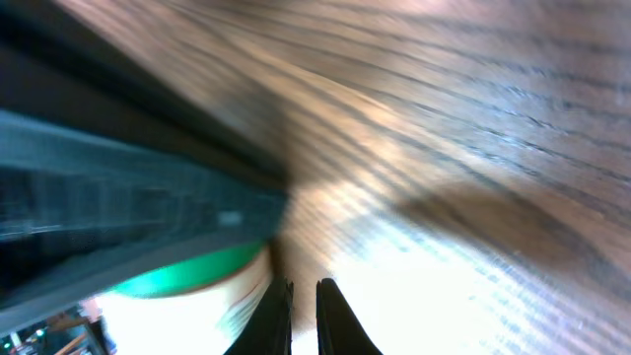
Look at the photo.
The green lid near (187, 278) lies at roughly 0.119 m from the camera.
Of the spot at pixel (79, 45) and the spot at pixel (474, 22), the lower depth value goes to the spot at pixel (79, 45).
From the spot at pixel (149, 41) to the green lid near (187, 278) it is 0.141 m.
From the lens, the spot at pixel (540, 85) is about 0.080 m away.
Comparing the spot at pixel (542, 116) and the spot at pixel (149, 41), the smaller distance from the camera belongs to the spot at pixel (542, 116).
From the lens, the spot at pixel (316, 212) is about 0.135 m away.
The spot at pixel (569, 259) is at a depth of 0.085 m.
